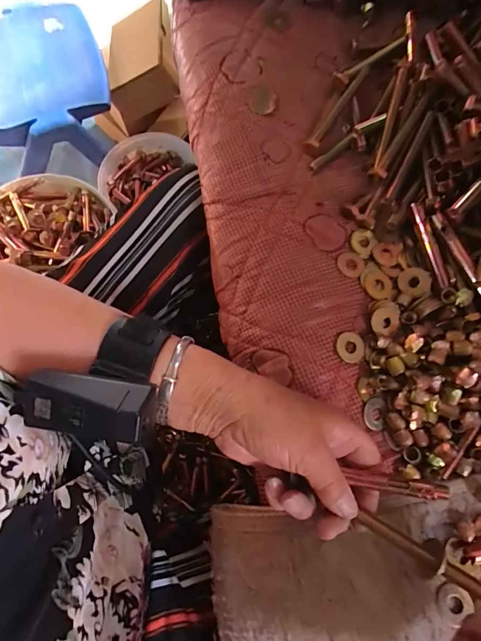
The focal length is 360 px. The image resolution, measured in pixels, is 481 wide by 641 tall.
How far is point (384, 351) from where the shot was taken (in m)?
0.294

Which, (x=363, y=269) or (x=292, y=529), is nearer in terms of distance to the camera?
(x=292, y=529)

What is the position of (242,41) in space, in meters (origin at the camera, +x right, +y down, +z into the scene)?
(0.002, -0.284, 0.368)

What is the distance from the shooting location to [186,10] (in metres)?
0.391

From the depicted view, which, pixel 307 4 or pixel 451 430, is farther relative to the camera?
pixel 307 4

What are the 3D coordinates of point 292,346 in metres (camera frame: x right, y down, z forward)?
(0.042, 0.021, 0.290)

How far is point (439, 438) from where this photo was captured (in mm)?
273

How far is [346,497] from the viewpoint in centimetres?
23.0

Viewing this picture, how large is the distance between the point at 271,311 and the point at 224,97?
21.9cm

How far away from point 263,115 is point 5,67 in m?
0.601

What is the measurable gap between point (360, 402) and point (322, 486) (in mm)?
88

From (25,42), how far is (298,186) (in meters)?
0.649

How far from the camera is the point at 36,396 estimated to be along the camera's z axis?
0.195m

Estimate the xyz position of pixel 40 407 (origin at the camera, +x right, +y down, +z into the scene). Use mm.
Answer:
(-108, 47, 195)

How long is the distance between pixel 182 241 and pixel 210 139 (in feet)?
0.334

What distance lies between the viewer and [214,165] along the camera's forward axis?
34.5cm

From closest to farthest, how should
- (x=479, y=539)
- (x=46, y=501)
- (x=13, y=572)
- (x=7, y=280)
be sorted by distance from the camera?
(x=13, y=572) < (x=46, y=501) < (x=7, y=280) < (x=479, y=539)

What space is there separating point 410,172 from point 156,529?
419 millimetres

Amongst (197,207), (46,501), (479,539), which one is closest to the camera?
(46,501)

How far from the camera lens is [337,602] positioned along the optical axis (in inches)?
9.55

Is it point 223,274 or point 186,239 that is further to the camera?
point 186,239

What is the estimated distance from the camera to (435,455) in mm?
273

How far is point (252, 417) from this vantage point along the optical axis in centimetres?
21.5
